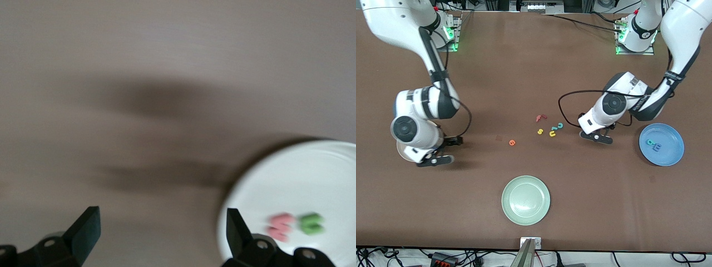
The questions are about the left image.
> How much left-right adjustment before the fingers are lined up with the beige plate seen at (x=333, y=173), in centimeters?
right by 18.2 centimeters
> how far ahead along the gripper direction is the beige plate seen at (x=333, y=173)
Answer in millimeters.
71 millimeters
